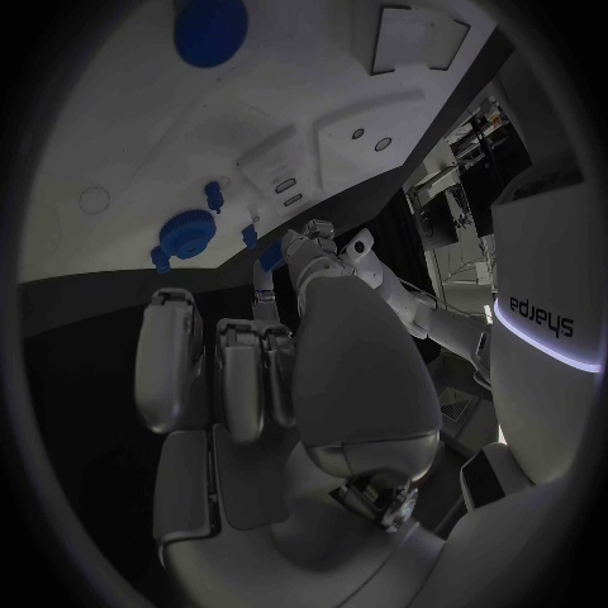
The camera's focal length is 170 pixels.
Question: What's the depth to pixel (217, 191)?
(1) 0.24 metres
(2) 0.12 metres
Answer: (2) 0.12 metres

Question: Looking from the camera, how much further away is pixel (430, 181) than pixel (328, 193)?
(1) 0.80 metres
(2) 1.54 metres
Answer: (1) 0.80 metres

Question: Tell me the distance from the viewpoint to pixel (402, 266).
(1) 0.76 metres
(2) 1.23 metres
Answer: (2) 1.23 metres

Question: How far is it from pixel (217, 191) over to pixel (307, 115)?
(1) 0.30 metres
(2) 0.09 metres
(3) 0.16 metres
Answer: (2) 0.09 metres

Question: How far back from the lens is pixel (307, 115)?
(1) 0.05 metres
(2) 0.02 metres
(3) 0.10 metres
Answer: (3) 0.10 metres

Question: Work out how far pixel (424, 175) is from the camera's viewpoint.
(1) 2.11 metres
(2) 0.97 metres
Answer: (2) 0.97 metres

Question: depth of pixel (259, 131)
(1) 0.10 metres
(2) 0.21 metres
Answer: (1) 0.10 metres

